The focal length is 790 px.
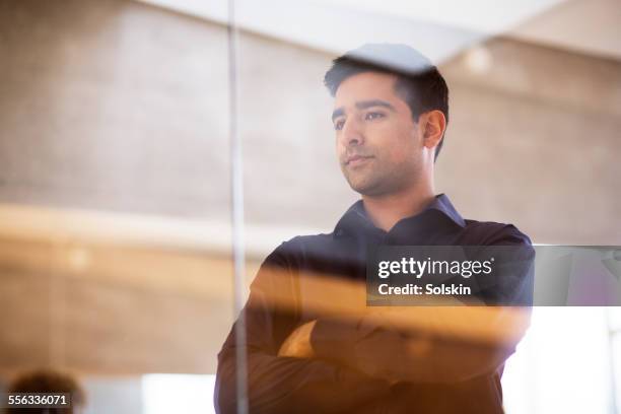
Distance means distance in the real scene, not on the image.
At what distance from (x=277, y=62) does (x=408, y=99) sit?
47 cm

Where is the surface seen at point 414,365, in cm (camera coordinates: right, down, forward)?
(28, 42, 211)

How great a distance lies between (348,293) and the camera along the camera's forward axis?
2.20m

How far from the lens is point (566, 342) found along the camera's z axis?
2.24 metres

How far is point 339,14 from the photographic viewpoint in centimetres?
259

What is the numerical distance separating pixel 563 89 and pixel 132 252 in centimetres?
148

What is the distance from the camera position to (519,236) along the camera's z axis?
7.57 ft

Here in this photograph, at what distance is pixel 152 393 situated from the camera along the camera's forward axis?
2322mm

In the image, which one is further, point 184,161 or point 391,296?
point 184,161

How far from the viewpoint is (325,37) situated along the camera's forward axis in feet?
8.21

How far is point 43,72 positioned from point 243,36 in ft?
2.25

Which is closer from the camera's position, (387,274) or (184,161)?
(387,274)

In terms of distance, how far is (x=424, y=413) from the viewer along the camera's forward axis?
6.98ft

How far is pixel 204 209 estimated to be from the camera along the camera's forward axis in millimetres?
2594

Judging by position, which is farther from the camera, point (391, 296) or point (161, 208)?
point (161, 208)

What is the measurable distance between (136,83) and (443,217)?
3.72ft

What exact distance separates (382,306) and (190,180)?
2.70ft

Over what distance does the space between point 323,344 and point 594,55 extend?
1.41 metres

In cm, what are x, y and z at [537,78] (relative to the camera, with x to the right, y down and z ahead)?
(73, -41, 255)

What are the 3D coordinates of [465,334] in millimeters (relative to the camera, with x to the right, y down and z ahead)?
(412, 339, 2107)

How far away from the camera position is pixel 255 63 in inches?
101
